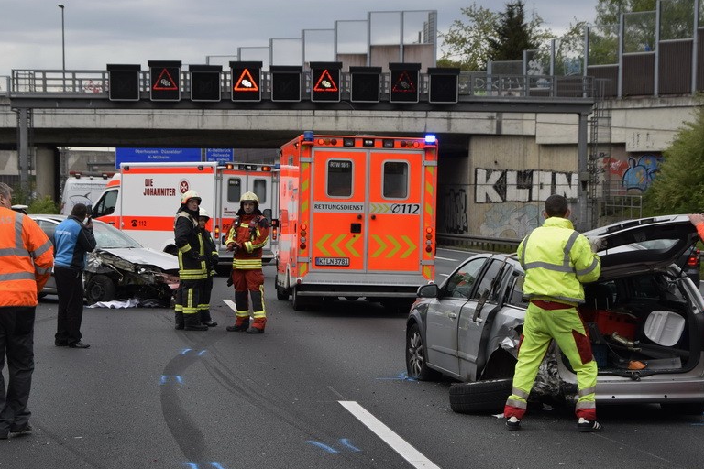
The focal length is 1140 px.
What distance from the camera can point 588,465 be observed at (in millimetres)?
7090

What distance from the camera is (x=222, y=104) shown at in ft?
117

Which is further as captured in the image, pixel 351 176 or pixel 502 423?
pixel 351 176

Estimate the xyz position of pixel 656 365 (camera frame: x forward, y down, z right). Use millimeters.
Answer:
(8697, 1007, 2334)

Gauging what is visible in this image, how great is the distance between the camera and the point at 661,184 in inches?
1621

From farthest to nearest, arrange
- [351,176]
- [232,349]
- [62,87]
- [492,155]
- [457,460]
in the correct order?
[492,155]
[62,87]
[351,176]
[232,349]
[457,460]

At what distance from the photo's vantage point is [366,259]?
17.9 metres

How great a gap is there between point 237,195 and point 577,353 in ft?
67.6

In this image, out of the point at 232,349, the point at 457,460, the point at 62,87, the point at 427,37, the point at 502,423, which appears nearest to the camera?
the point at 457,460

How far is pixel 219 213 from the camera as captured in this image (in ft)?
90.2

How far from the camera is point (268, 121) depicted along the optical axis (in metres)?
45.4

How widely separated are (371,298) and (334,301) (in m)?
2.58

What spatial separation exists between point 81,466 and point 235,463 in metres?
0.93

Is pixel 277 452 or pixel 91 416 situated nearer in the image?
pixel 277 452

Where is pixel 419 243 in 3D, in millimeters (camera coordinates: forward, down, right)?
(18037, 138, 1068)

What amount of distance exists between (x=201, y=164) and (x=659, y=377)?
67.1 feet

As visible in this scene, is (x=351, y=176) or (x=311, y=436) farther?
(x=351, y=176)

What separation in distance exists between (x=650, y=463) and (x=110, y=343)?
823 centimetres

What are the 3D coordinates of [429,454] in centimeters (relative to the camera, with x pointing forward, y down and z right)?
(733, 143, 50)

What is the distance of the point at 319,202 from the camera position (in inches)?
699

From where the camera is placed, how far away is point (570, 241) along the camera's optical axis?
26.4 feet

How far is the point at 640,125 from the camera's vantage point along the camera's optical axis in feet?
156

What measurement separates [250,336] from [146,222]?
14795mm
